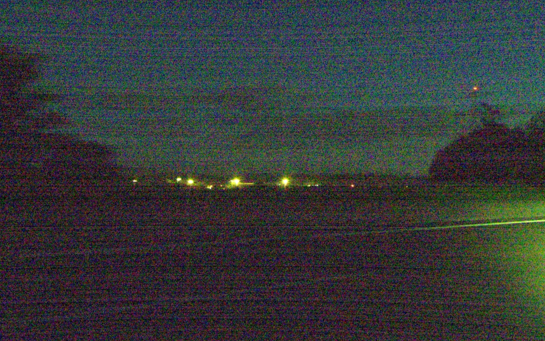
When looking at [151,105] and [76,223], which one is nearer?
[76,223]

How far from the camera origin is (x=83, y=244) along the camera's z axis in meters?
8.37

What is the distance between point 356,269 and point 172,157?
86.0ft

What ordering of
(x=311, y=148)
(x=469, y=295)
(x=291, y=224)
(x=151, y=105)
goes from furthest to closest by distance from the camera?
(x=311, y=148)
(x=151, y=105)
(x=291, y=224)
(x=469, y=295)

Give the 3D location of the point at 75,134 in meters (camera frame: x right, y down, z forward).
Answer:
(-25.45, -4.48, 51.18)

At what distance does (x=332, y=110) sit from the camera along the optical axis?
42.5m

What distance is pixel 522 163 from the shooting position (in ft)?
225

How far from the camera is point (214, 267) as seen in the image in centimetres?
680

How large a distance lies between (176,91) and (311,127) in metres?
14.3

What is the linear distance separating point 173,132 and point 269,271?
87.4 ft

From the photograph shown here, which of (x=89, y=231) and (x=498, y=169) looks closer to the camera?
(x=89, y=231)

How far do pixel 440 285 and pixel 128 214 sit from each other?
6.55m

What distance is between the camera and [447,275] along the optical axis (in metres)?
7.15

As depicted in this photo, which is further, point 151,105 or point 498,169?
point 498,169

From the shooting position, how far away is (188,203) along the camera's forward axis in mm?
10292

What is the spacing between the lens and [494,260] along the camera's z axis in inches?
339

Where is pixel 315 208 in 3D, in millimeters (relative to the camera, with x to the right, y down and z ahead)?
(1285, 1112, 12834)

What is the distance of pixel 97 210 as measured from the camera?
8.90m

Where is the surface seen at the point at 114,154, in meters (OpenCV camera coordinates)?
(-17.87, -1.75, 45.20)

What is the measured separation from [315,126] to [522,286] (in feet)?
116

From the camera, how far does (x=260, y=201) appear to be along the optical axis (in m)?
11.8

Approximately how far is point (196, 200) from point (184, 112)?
903 inches

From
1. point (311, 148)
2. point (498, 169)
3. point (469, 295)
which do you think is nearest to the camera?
point (469, 295)
